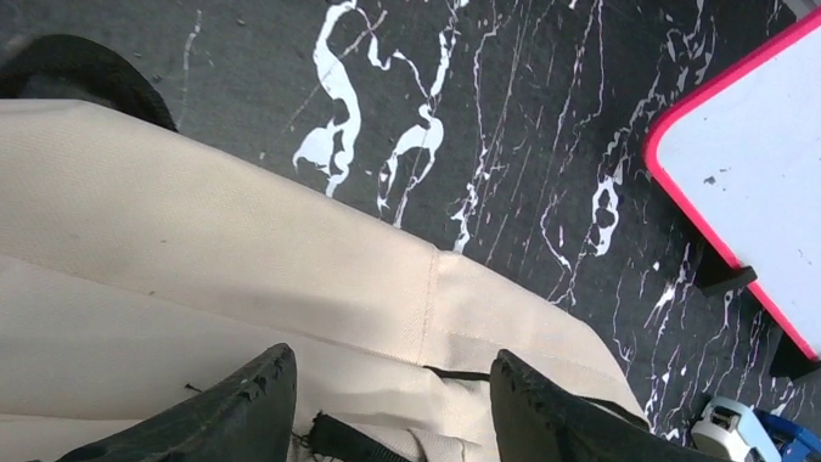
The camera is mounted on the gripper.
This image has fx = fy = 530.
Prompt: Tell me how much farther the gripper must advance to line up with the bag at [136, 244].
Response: Roughly 0.015 m

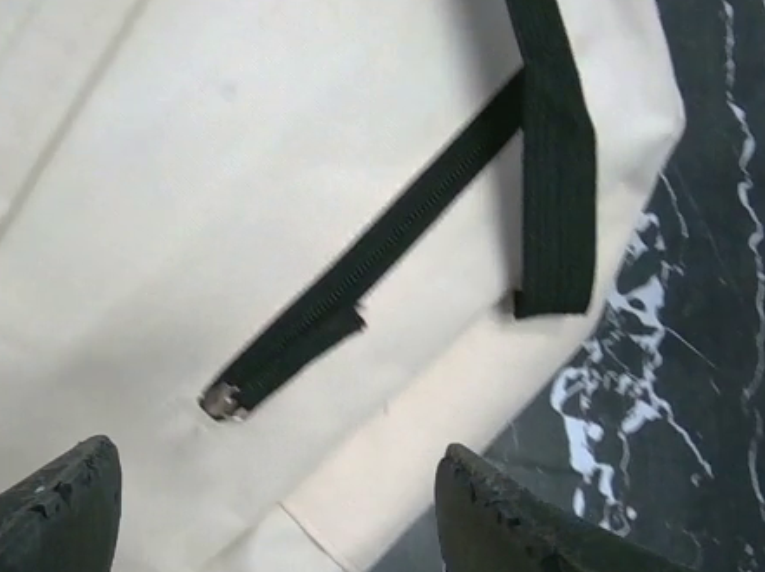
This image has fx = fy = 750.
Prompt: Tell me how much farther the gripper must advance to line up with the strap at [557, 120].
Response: Roughly 0.113 m

